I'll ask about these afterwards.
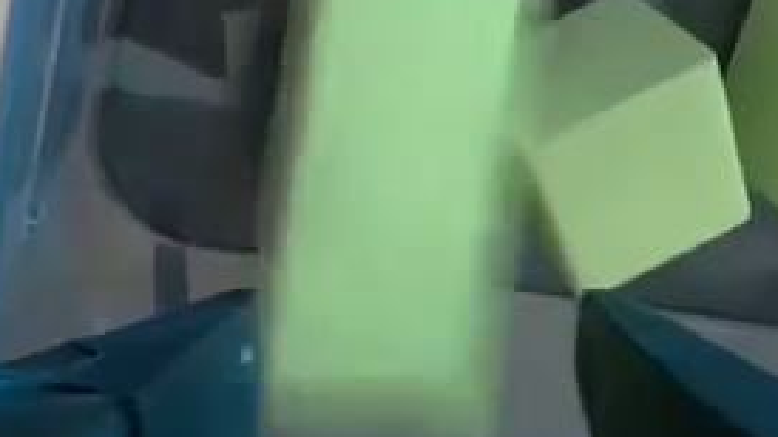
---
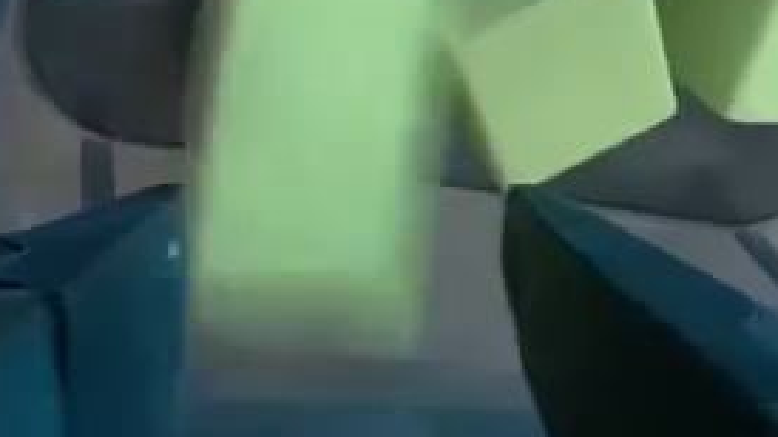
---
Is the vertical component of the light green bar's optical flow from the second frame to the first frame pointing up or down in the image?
Down.

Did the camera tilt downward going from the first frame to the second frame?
Yes.

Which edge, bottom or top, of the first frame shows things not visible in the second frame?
Top.

